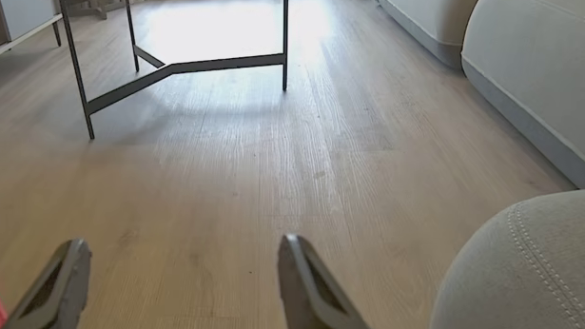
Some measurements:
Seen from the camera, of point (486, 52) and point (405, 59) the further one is point (405, 59).
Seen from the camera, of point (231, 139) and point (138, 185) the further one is point (231, 139).
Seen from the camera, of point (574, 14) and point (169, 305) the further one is point (574, 14).
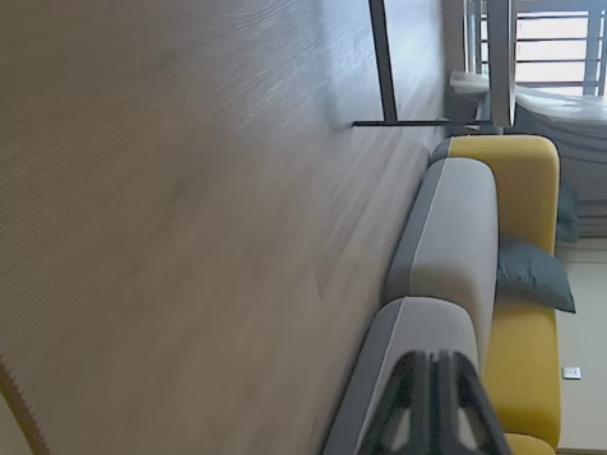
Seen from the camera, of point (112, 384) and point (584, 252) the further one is point (584, 252).
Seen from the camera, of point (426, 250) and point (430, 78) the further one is point (430, 78).
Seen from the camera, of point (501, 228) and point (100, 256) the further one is point (501, 228).
